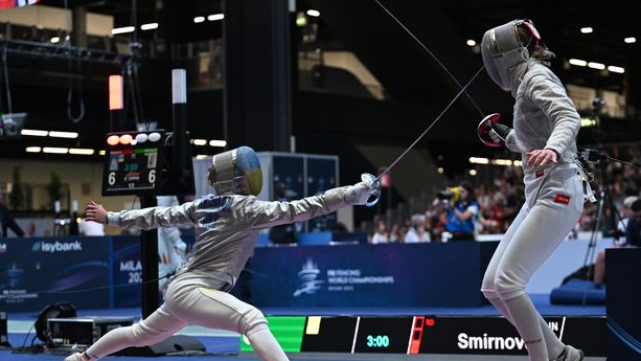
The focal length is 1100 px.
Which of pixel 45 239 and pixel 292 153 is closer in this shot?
pixel 45 239

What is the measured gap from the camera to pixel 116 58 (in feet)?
84.7

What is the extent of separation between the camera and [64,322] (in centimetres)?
1040

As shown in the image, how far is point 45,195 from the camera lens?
3456 centimetres

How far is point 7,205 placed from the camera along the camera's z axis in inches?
1286

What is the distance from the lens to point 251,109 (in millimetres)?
20878

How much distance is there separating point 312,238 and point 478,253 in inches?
193

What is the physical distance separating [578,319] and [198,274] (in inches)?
134

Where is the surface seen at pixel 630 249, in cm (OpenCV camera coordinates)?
(234, 52, 825)

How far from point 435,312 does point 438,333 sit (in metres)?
4.82

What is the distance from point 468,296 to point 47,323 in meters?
6.03

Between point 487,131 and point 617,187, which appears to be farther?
point 617,187

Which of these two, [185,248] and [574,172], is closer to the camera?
[574,172]

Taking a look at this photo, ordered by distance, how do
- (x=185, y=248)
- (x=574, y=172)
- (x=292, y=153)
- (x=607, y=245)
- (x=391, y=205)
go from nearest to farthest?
1. (x=574, y=172)
2. (x=185, y=248)
3. (x=607, y=245)
4. (x=292, y=153)
5. (x=391, y=205)

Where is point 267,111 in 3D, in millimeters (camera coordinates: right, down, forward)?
(-1003, -1298, 20638)

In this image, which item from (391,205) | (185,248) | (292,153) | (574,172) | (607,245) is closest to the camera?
(574,172)

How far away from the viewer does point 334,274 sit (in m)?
15.8

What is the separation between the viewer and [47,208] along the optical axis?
34025 mm

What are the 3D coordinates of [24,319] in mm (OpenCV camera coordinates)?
(-4124, 1939, 15338)

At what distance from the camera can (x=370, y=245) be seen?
1540 cm

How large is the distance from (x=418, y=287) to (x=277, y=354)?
29.8 ft

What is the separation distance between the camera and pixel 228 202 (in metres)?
6.47

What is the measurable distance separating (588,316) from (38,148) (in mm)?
28493
